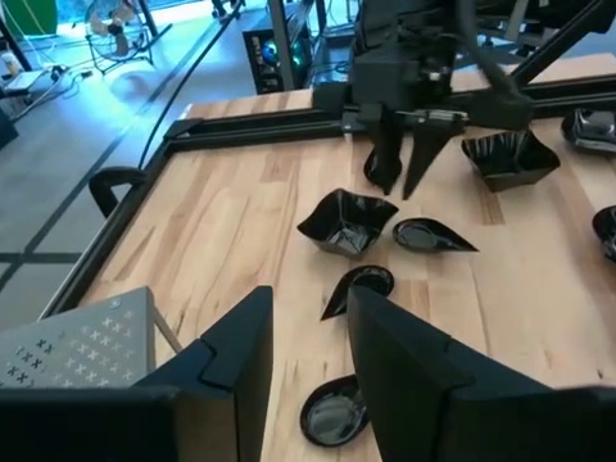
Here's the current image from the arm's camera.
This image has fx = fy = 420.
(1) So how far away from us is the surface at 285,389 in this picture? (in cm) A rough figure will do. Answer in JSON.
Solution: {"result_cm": 37}
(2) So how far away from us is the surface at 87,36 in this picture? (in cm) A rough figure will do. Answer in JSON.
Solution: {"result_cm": 402}
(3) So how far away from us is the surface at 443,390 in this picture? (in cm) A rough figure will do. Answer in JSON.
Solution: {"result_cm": 6}
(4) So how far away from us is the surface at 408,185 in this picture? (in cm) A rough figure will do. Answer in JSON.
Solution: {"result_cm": 40}
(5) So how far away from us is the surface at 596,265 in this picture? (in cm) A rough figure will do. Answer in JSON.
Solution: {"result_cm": 42}
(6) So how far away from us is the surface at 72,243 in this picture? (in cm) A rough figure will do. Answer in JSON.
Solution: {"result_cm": 205}
